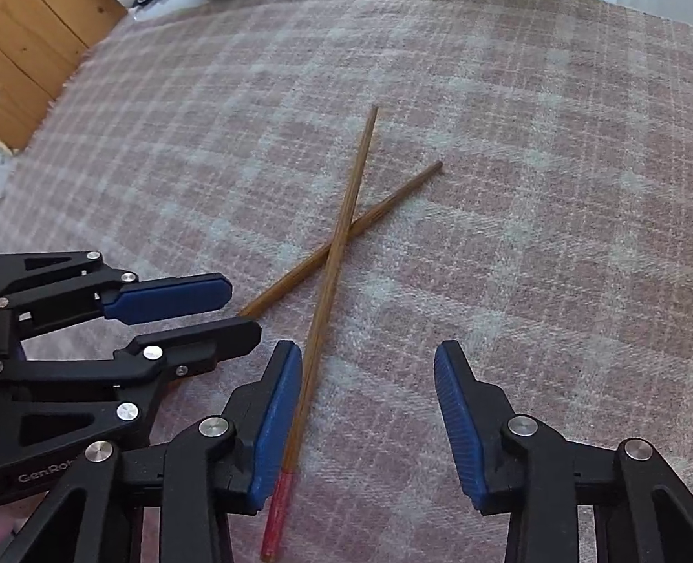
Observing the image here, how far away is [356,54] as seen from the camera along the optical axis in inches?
8.64

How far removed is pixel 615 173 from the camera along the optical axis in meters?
0.145

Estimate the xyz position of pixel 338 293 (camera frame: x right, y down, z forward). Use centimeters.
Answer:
(-0.4, 0.5, 17.4)

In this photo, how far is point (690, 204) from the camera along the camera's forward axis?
0.419 feet

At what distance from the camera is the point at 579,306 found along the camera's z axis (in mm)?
137

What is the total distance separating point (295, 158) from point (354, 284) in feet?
0.269

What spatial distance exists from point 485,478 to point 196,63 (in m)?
0.343

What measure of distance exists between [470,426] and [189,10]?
458 mm

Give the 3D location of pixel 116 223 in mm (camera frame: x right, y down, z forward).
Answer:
(-164, -38, 247)

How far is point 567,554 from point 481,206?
0.472ft

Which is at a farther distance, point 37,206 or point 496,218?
point 37,206

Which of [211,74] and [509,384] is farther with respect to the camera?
[211,74]

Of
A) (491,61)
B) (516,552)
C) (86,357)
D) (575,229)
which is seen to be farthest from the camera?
(86,357)

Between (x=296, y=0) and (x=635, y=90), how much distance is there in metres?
0.263

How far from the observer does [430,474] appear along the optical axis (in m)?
0.138

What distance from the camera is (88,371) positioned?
0.360 feet

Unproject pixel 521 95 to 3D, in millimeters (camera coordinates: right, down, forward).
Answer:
(89, -94, 173)

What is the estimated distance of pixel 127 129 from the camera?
0.285 metres

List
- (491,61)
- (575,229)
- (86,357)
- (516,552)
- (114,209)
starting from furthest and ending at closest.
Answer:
(114,209) > (86,357) > (491,61) > (575,229) > (516,552)

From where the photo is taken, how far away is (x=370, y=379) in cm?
15.8

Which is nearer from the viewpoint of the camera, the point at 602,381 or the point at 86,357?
the point at 602,381

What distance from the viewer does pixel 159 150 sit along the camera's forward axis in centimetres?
25.5

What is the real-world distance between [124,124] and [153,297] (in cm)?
22.5
